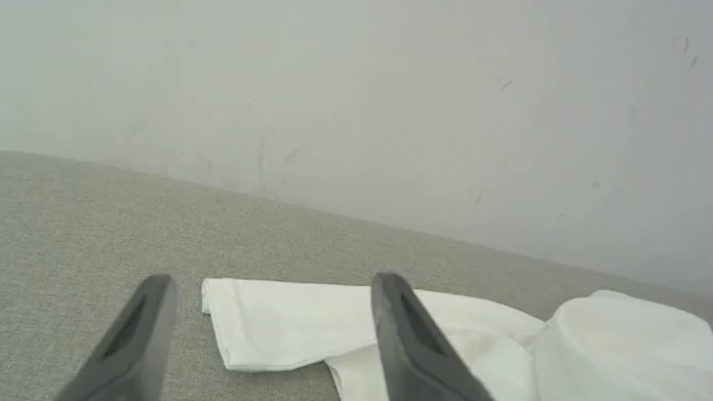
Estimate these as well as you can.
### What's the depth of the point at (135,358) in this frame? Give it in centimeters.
Around 7.5 centimeters.

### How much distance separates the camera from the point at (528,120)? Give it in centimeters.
That's 59.2 centimeters.

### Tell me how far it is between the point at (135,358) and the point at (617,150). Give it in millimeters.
Just about 645 millimeters.

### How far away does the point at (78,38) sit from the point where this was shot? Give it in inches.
It's 19.4 inches away.

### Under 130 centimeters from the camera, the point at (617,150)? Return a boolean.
True

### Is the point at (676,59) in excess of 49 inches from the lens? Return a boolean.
False

